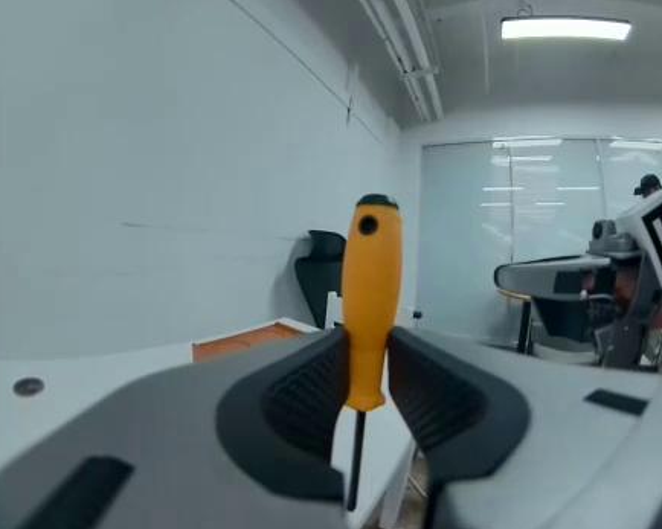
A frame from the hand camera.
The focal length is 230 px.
From where the picture was taken, the screwdriver @ x=369, y=282 is about 11 centimetres away.
From the look of it, pixel x=552, y=171 is 167 centimetres from the camera.
The camera's distance to pixel x=295, y=282 comes out to 136 centimetres.
From where the picture was taken, pixel x=548, y=214 is about 177 centimetres away.
Checking pixel x=513, y=273 against pixel x=504, y=229, the farther from the camera turns out to be pixel x=504, y=229.
The estimated depth of pixel x=333, y=19 from the camera is 120 centimetres.
